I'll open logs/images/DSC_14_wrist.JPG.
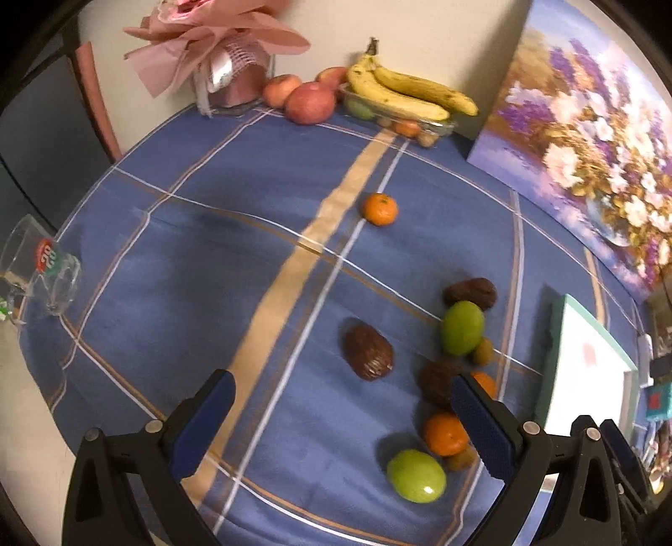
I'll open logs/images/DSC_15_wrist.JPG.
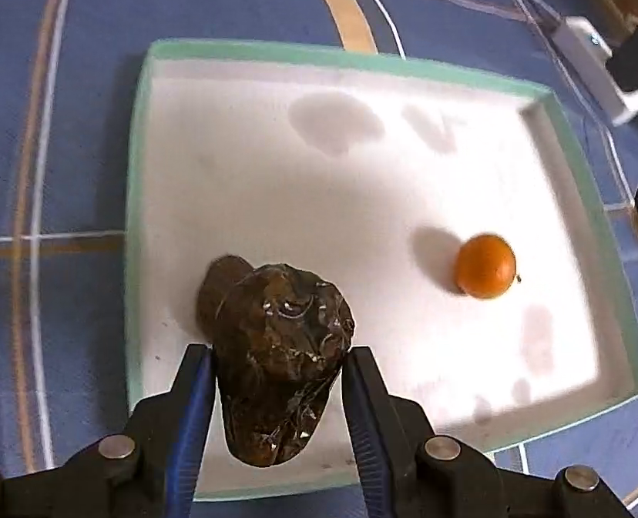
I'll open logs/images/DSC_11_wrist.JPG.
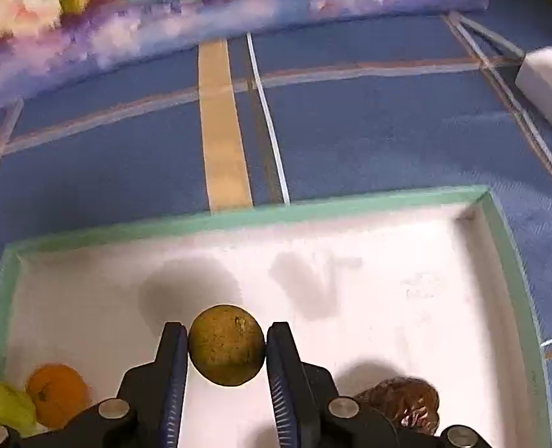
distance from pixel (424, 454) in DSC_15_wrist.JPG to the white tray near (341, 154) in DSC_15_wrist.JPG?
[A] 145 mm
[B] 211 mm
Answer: [B]
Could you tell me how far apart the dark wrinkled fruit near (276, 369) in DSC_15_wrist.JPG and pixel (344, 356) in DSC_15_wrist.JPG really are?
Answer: 19 mm.
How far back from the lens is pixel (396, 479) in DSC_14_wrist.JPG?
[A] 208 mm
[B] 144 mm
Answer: [B]
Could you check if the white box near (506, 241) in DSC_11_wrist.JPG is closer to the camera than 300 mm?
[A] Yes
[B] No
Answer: [A]
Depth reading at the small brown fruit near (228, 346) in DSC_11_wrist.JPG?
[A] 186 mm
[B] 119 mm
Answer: [B]
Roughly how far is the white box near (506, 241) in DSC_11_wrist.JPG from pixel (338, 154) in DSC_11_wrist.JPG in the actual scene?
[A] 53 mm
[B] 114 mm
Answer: [B]
